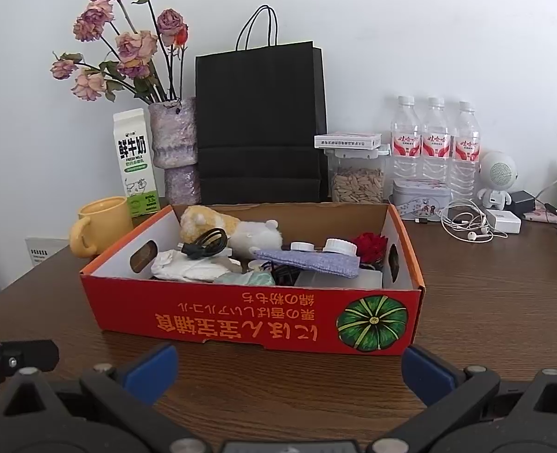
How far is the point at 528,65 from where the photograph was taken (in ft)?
1.730

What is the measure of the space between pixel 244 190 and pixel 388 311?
483mm

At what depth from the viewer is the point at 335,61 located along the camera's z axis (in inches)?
25.83

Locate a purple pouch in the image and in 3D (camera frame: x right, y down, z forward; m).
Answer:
(309, 262), at (0.027, 0.032, 0.306)

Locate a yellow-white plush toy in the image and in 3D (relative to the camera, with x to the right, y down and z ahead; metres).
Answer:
(216,220), at (-0.077, -0.008, 0.428)

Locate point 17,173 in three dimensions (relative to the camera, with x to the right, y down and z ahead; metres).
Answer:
(-1.009, -0.239, 1.044)

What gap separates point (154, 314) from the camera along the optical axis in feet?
0.998

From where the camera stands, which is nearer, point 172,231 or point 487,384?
point 487,384

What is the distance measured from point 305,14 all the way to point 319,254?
566 millimetres

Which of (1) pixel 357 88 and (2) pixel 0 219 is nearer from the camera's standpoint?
(1) pixel 357 88

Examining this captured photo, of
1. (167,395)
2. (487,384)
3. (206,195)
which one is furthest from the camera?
(206,195)

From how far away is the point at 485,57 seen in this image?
1.827ft

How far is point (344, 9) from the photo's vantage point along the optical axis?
1.995ft

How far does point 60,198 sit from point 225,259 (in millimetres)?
939

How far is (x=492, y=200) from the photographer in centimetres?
60.9

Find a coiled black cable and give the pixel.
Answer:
[207,244]

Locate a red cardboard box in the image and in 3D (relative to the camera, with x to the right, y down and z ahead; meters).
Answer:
[244, 315], at (-0.029, 0.075, 0.284)

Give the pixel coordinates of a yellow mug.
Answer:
[103,223]

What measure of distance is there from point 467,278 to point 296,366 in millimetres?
262

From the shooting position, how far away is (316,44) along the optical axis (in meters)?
0.653

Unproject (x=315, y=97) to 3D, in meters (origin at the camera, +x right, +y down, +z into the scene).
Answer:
(0.065, -0.234, 0.592)

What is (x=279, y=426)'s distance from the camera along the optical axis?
21.8 centimetres

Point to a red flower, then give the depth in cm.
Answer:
(369, 244), 41.8 cm
